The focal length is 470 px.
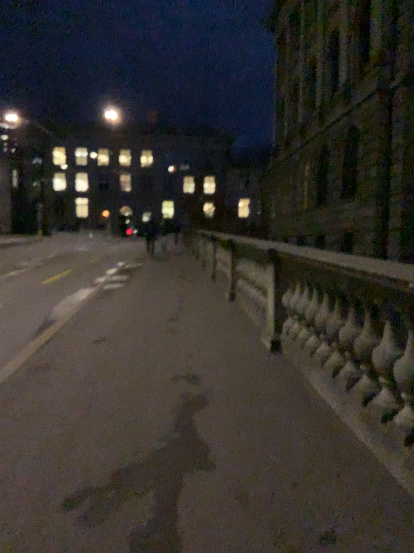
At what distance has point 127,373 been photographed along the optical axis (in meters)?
4.08

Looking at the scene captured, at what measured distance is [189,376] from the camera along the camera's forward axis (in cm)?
397

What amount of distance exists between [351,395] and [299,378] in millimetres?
820

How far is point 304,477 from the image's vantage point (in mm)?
2369

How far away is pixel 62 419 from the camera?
125 inches

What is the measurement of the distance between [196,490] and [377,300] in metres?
1.49

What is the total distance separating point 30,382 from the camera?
3.94m

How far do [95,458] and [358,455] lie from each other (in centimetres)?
146

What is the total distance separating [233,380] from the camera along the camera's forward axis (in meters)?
3.84

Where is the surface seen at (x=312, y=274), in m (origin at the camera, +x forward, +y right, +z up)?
(3.92, 0.89, -0.03)

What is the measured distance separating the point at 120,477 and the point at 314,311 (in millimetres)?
2138

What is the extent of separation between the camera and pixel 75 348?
4922 mm

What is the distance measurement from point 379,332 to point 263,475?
1.05 m

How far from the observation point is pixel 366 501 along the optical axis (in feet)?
7.03

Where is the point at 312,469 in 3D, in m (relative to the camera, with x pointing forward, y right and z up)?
(2.44, 0.56, -1.04)

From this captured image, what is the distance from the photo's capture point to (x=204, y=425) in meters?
3.02

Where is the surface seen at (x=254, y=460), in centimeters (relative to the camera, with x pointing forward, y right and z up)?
(256, 27, -104)
